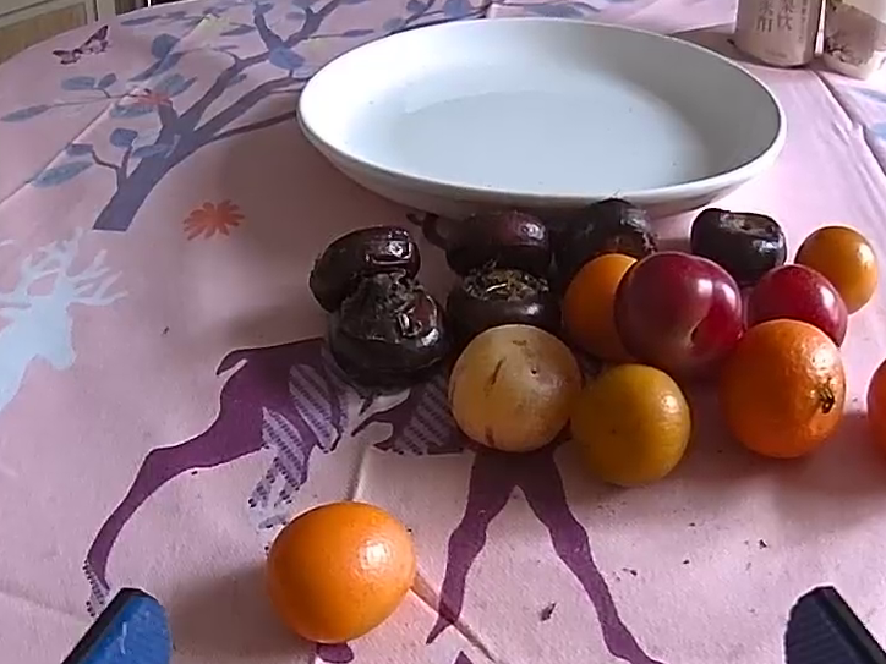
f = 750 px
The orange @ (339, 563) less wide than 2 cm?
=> No
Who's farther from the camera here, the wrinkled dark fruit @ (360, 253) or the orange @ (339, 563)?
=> The wrinkled dark fruit
